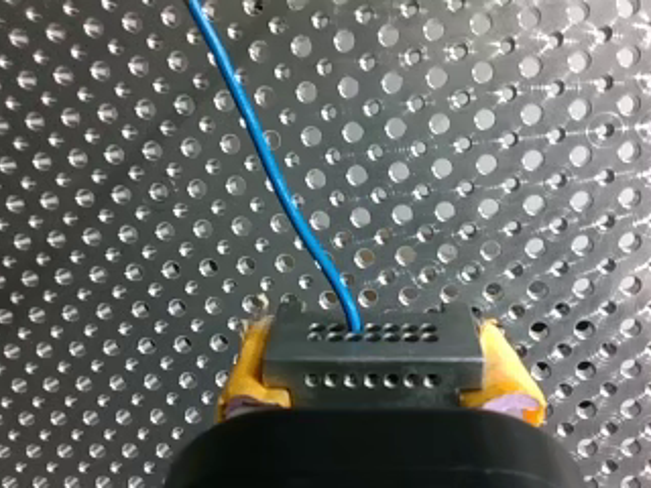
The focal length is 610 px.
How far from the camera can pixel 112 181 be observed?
0.316m

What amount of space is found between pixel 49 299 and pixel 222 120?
0.139 m

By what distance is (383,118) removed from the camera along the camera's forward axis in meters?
0.282

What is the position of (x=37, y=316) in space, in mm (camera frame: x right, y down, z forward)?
(-156, 40, 344)

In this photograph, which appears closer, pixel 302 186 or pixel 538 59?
pixel 538 59

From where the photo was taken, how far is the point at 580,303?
0.278m

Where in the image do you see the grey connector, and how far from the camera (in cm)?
(371,342), 12.6 cm

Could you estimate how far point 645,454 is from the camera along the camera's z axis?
28.5cm

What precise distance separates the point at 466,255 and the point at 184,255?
142 millimetres

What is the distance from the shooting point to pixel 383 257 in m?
0.294

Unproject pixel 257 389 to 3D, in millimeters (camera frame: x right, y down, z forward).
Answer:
(-14, 29, 124)

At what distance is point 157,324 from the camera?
0.327 metres

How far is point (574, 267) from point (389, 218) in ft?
0.290

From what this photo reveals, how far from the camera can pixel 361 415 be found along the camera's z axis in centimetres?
9.1

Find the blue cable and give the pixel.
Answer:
(275, 173)

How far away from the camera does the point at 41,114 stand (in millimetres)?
317

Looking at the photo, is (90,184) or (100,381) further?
(100,381)

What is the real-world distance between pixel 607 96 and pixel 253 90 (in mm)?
158

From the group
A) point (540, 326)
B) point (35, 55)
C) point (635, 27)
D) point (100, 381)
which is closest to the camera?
point (635, 27)
